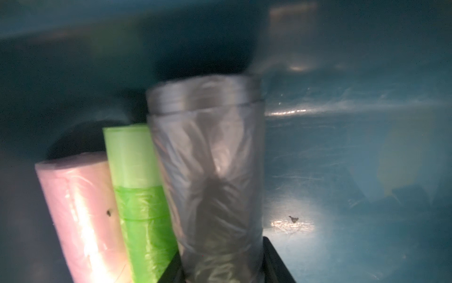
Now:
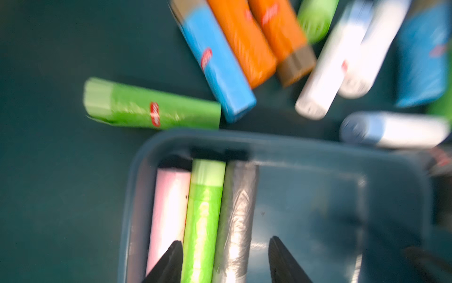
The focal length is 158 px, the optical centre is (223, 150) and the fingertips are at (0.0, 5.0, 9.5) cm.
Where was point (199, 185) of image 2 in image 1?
[124, 189]
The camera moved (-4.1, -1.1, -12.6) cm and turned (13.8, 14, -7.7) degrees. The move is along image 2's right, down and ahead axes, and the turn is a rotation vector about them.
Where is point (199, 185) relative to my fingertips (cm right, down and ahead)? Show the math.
Match in image 1: (124, 189)
Lens distortion: small
Without the rotation = (124, 189) rotated by (-13.8, -14, 7.7) degrees = (35, 226)
Parallax in x = 35 − 199 = -164 px
Pixels from centre = 35 − 223 = -188 px
Depth = (focal length × move right − pixels from centre × move ahead) / parallax = (158 × (-4.1) − (-188) × (-12.6)) / (-164) = (-647.8 − 2368.8) / (-164) = -3016.6 / (-164) = 18.4 cm
Right of the camera ≈ -2.7 cm
Down from the camera ≈ 3.7 cm
Offset = (right, down, depth) − fingertips = (-2.7, 3.7, 18.4) − (0.0, 5.0, 9.5) = (-2.7, -1.3, 8.9) cm
Is that point where the fingertips would close? no
